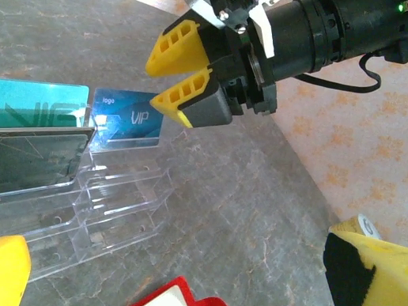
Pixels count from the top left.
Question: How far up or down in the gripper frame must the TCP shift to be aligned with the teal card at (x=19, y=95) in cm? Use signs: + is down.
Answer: -0.4

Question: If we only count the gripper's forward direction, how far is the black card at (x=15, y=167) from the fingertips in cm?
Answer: 10.8

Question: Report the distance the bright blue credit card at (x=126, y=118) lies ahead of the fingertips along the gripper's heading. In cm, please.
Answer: 19.2

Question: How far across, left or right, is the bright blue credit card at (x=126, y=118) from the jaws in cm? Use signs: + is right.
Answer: -4.6

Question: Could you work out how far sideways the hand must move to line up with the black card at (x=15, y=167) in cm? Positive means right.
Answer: -11.0

